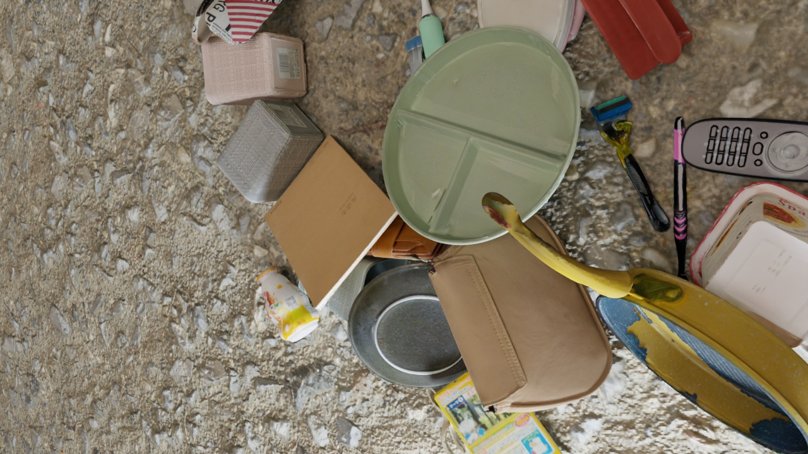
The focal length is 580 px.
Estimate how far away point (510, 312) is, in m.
0.561
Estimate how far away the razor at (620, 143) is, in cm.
57.9
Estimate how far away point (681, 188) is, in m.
0.557
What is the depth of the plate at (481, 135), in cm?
59.3
